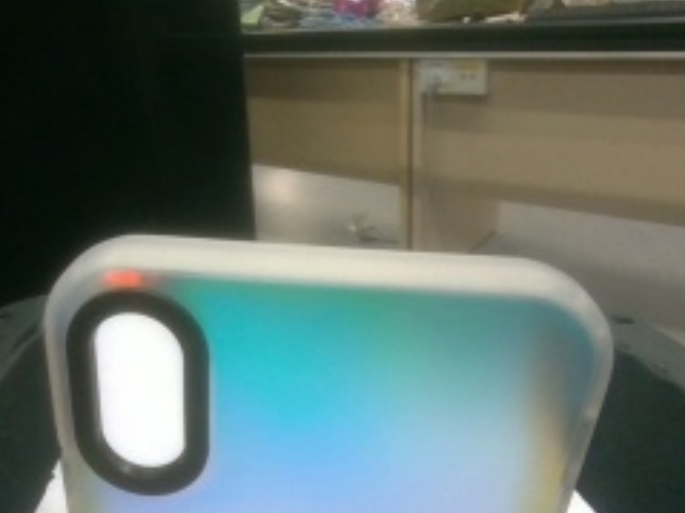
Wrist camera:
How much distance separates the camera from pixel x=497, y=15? 1.66 meters
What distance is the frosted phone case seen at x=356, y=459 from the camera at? 0.07 meters
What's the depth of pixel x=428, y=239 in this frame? 1.89 meters
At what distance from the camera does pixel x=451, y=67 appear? 1.61 meters
